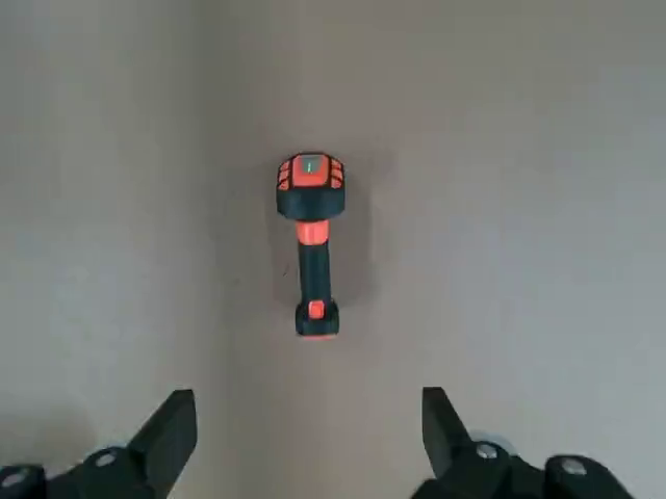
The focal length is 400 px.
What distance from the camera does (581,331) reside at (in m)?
0.495

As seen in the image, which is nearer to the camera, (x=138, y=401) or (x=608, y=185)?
(x=608, y=185)

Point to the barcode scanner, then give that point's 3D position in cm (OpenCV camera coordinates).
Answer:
(310, 246), at (-2.4, -0.4, 40.2)

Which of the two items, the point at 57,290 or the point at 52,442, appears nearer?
the point at 57,290

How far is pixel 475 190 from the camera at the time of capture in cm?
46.4

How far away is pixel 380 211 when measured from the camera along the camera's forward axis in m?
0.467

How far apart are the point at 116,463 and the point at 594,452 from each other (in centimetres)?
62.1

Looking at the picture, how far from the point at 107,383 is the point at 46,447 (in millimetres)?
120

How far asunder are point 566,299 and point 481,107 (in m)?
0.253

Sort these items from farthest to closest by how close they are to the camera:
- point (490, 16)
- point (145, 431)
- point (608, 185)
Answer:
point (608, 185) > point (490, 16) > point (145, 431)

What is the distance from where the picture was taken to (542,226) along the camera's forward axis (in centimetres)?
47.1

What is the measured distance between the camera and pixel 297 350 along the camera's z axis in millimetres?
494

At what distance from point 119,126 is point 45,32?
11.7 cm

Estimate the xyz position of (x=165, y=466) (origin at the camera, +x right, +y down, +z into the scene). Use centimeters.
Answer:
(-5.0, 6.4, 11.8)

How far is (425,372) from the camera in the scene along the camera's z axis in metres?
0.501

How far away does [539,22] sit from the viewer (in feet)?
1.416

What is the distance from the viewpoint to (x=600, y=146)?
45.6cm

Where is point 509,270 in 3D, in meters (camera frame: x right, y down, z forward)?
(0.209, 0.023, 0.481)
